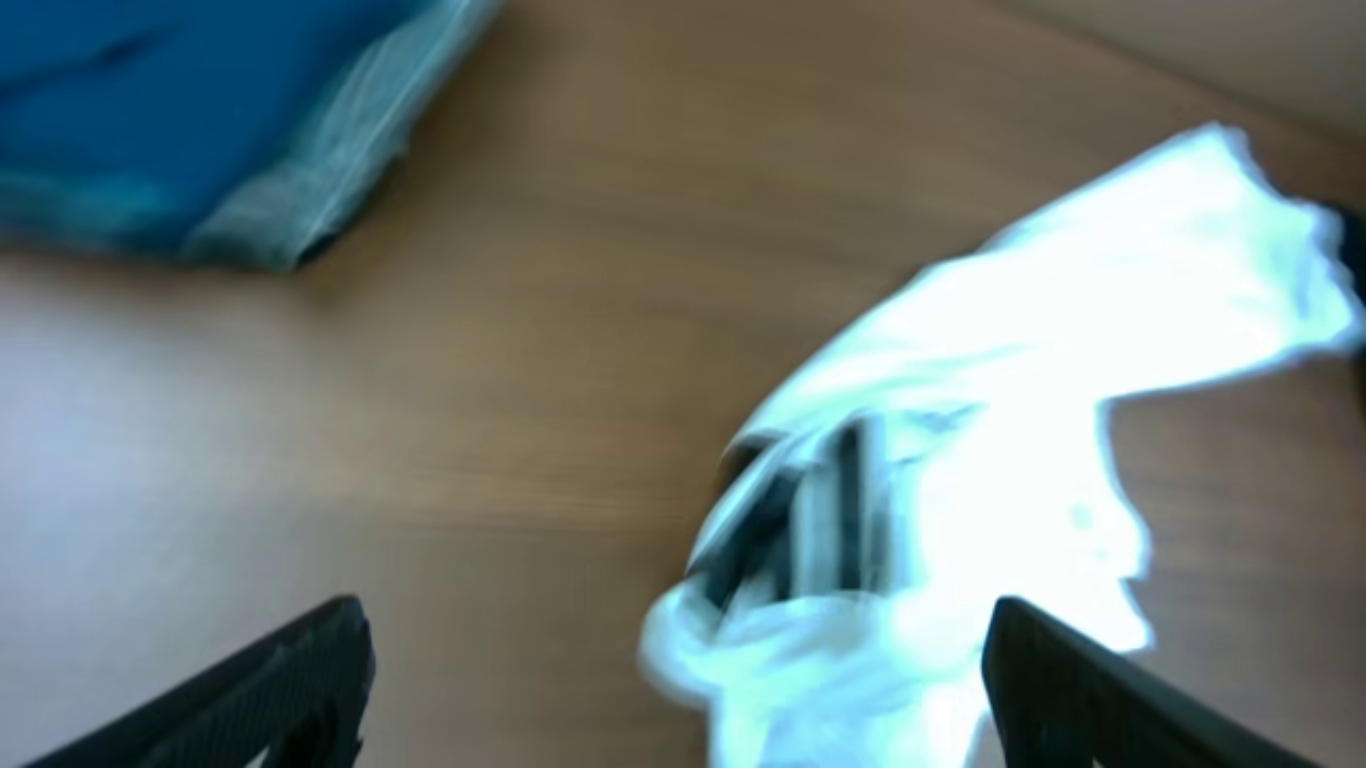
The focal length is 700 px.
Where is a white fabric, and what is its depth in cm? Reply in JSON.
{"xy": [1164, 284], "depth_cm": 47.3}
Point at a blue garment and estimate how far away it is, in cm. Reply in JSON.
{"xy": [159, 88], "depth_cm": 19.4}
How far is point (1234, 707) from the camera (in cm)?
41.5
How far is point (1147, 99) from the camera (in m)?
0.522
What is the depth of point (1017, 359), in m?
0.409
